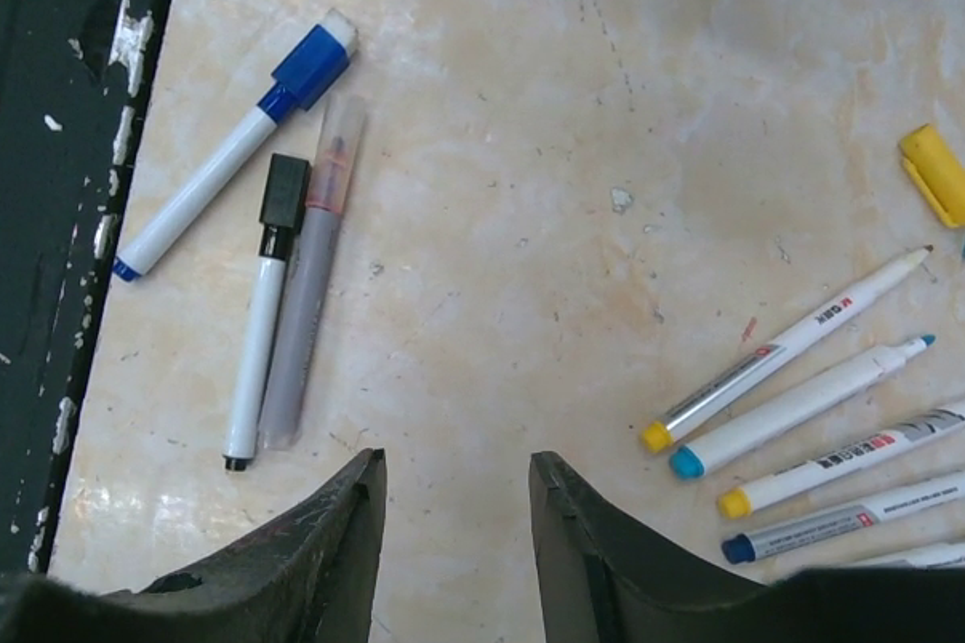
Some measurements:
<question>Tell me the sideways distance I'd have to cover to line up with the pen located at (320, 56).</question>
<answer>1.8in to the left.</answer>
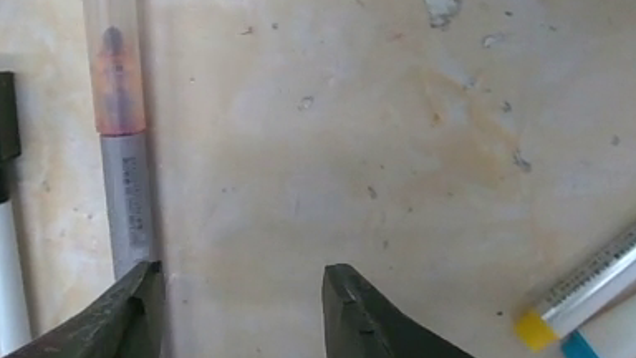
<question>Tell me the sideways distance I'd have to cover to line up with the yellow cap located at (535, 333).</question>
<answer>2.9in to the right.</answer>
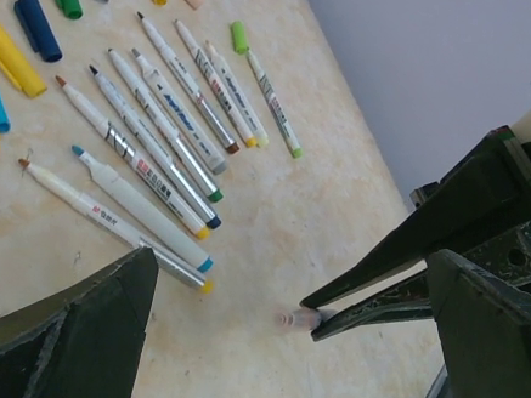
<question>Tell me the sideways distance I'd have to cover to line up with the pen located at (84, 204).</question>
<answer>4.4in to the left.</answer>
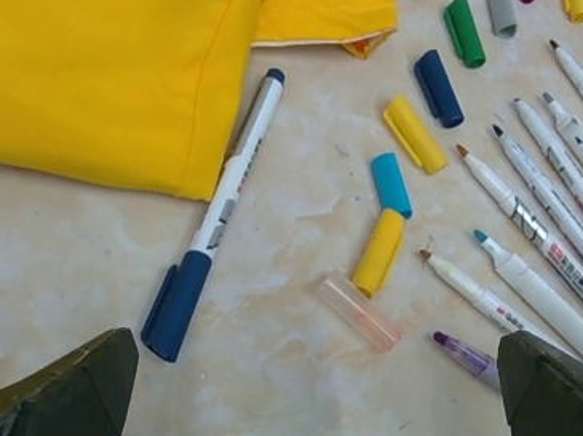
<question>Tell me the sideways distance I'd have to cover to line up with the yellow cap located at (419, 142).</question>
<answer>1.9in to the right.</answer>
